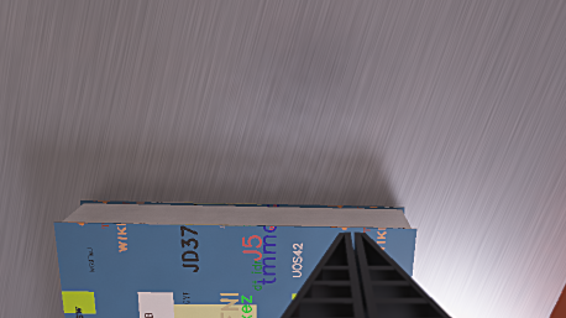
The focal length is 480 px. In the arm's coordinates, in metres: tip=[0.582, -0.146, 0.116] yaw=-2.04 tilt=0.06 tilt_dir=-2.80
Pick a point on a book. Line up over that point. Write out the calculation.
Book: at (189, 296)
Spot straight below the gripper: (328, 144)
Gap right in the picture ≈ -0.081 m
Gap up in the picture ≈ -0.080 m
Picture right, in the arm's axes = (cos(yaw), sin(yaw)) = (cos(-2.04), sin(-2.04)) = (-0.452, -0.892)
Picture up, in the arm's axes = (-sin(yaw), cos(yaw)) = (0.892, -0.452)
Move = gap right · picture right + gap up · picture up = -0.081 · (-0.452, -0.892) + (-0.080) · (0.892, -0.452) = (-0.035, 0.108) m
Target = tip + move = (0.582, -0.146) + (-0.035, 0.108) = (0.547, -0.038) m
Distance to move = √((-0.035)² + 0.108²) = 0.114 m
Lined up before the move (within 0.02 m)? 0.114 ≥ 0.02, so no
